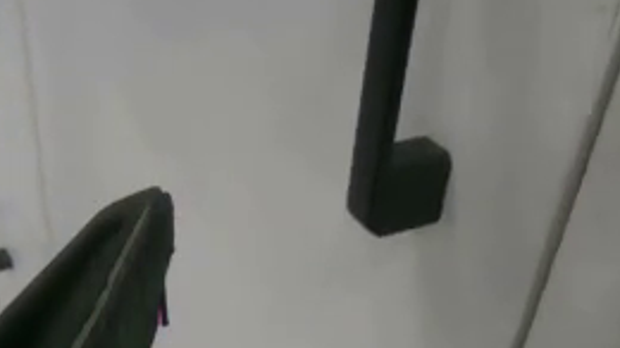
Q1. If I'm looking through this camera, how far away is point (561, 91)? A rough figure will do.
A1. about 152 millimeters

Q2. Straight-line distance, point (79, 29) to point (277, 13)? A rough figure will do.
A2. about 184 millimeters

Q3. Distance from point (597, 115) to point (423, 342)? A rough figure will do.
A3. about 89 millimeters

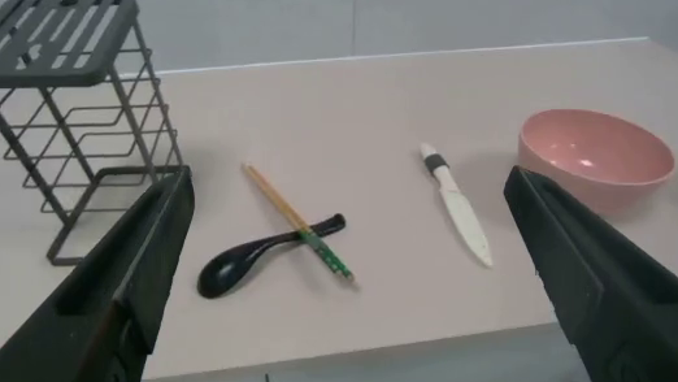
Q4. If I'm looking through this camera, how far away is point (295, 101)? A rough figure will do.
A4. about 647 millimeters

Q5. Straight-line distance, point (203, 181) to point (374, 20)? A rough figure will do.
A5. about 439 millimeters

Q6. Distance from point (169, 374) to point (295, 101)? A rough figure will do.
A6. about 443 millimeters

